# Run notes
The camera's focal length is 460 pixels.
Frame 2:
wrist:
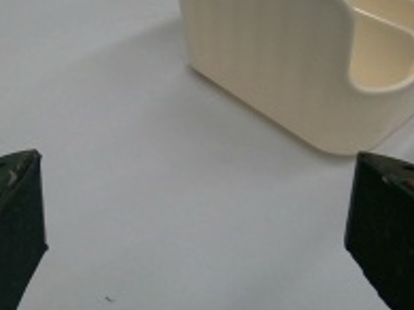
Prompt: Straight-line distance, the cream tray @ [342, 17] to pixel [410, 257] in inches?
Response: 4.8 inches

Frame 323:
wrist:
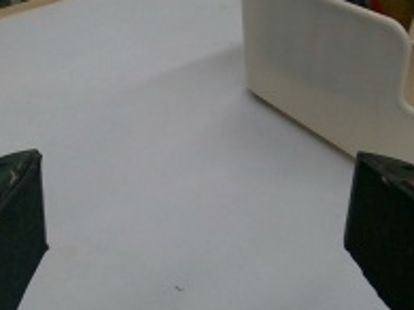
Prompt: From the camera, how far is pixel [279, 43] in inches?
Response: 10.7 inches

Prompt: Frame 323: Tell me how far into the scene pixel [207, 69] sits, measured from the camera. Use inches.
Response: 14.0 inches

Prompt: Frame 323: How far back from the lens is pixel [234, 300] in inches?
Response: 8.2 inches

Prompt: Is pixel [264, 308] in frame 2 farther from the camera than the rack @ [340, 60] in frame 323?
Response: no

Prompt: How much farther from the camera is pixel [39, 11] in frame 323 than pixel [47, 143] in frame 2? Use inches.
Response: 7.7 inches

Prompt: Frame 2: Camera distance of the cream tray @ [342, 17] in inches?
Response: 7.3 inches

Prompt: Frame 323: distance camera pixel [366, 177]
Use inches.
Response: 3.9 inches

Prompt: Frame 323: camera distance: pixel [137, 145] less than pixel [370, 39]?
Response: no

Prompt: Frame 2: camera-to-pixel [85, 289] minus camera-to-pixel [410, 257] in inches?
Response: 4.0 inches

